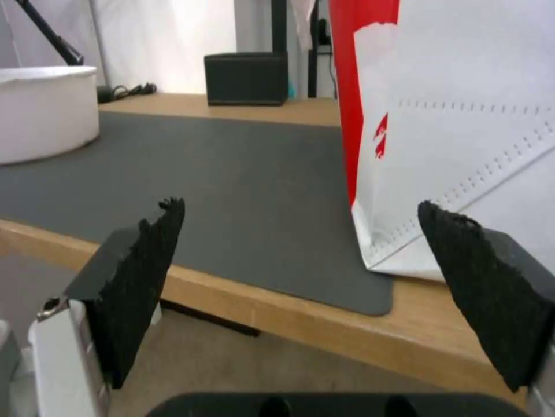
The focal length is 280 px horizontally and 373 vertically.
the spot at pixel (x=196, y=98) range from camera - 891 mm
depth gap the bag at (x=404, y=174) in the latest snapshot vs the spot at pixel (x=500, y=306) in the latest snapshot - 124 mm
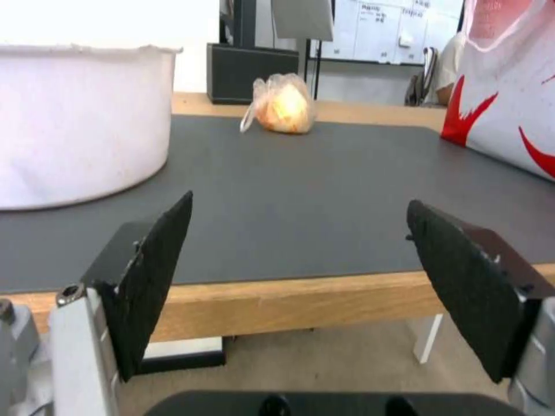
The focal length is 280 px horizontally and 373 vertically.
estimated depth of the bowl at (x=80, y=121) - 213 mm
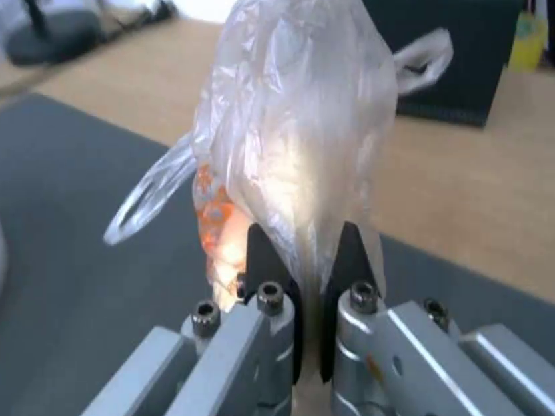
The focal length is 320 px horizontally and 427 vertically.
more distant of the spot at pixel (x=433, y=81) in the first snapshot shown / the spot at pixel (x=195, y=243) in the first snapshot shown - the spot at pixel (x=195, y=243) in the first snapshot shown
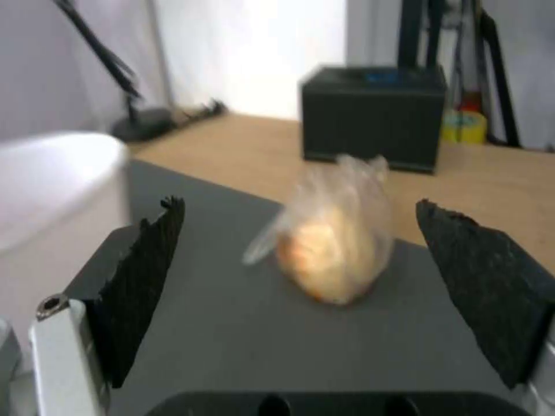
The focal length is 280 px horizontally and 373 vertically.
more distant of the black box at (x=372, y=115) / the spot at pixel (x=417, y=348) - the black box at (x=372, y=115)
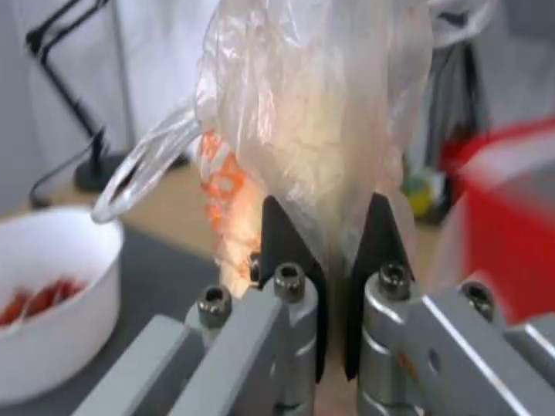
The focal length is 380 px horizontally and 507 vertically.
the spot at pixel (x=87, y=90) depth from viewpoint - 1079 mm
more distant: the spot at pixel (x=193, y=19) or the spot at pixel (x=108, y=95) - the spot at pixel (x=108, y=95)
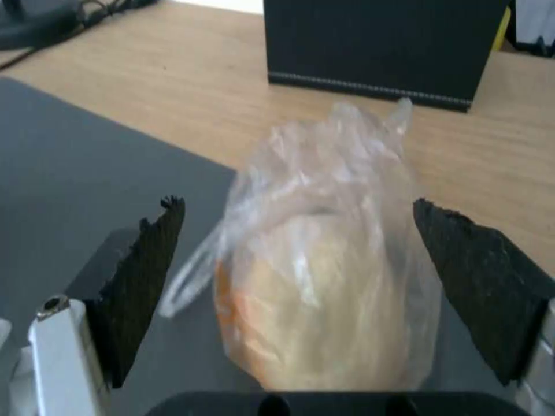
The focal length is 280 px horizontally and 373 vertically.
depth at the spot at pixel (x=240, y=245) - 134 mm
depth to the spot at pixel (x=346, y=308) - 108 mm
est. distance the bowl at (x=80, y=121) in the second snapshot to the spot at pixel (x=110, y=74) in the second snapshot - 35 mm
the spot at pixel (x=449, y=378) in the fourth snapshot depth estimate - 204 mm
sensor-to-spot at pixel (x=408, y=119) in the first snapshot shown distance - 195 mm
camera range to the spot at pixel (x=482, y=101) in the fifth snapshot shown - 2630 mm
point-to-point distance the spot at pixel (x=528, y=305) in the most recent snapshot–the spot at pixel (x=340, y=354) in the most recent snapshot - 58 mm
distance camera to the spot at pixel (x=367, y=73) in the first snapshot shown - 204 mm
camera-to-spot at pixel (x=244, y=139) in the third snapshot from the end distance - 585 mm
